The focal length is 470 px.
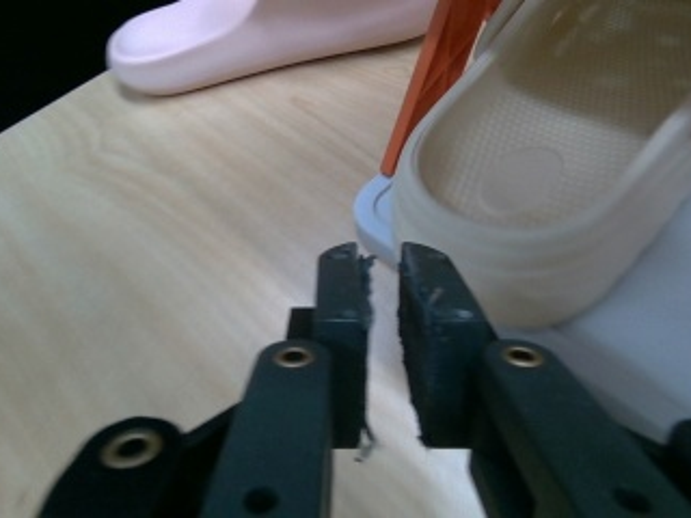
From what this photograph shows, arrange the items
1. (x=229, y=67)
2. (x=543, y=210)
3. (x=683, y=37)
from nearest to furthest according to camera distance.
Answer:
(x=543, y=210), (x=683, y=37), (x=229, y=67)

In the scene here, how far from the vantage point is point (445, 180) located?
0.17m

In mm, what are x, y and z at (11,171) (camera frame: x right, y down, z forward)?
(-220, -58, 306)

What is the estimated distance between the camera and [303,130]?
0.28 metres

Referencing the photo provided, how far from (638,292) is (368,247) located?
10.9 cm

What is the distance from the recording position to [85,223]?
0.26m

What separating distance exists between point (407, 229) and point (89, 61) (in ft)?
1.23

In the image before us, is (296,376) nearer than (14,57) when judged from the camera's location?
Yes

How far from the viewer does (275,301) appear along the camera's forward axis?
21.0 cm

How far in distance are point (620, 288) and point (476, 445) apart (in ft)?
0.42

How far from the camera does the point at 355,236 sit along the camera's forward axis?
22.4cm

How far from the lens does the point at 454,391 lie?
8.0cm

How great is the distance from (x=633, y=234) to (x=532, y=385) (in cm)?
11.0

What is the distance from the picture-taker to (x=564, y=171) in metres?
0.17

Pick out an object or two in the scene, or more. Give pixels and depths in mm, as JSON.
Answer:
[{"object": "beige clog", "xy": [575, 162], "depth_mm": 172}]

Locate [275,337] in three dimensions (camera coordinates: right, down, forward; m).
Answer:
(-0.030, 0.033, 0.198)

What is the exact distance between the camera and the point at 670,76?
0.648ft

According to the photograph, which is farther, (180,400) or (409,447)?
(180,400)
